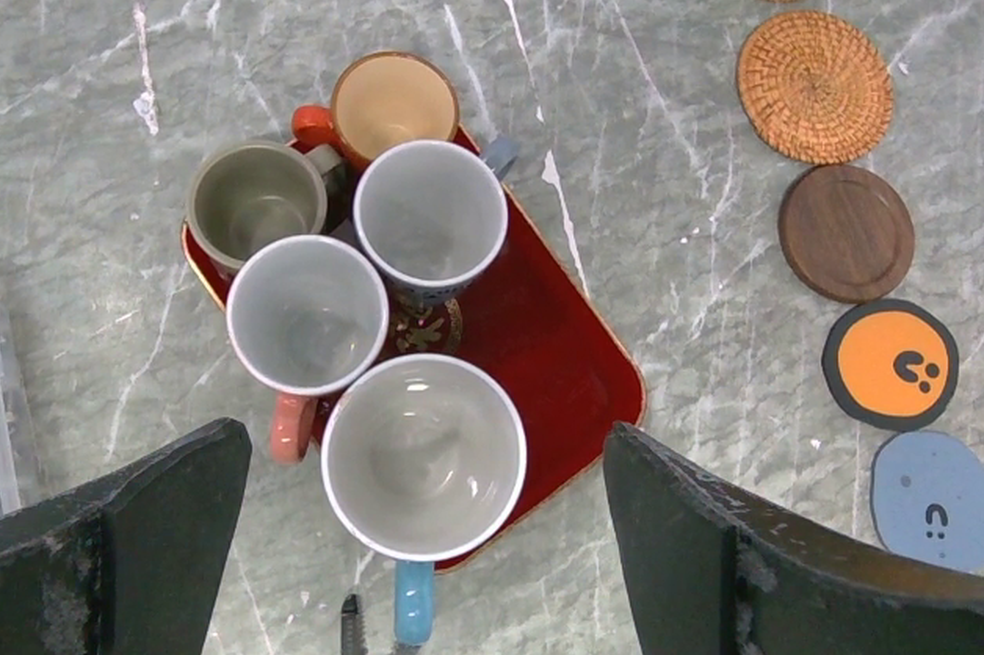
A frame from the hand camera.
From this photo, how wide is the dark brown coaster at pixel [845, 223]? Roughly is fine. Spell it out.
Ninety millimetres.
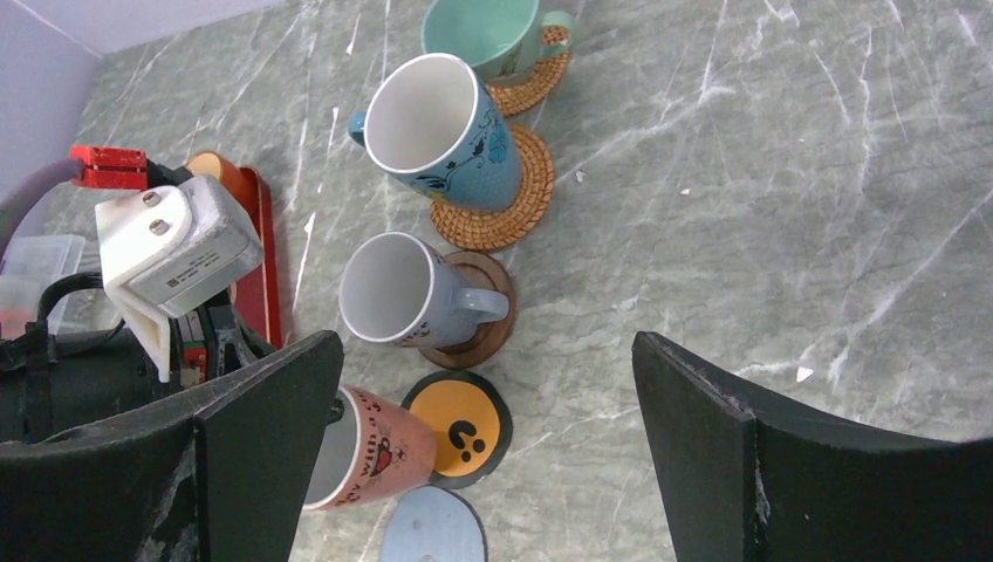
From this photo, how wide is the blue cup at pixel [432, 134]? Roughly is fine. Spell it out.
Seventy-one millimetres.
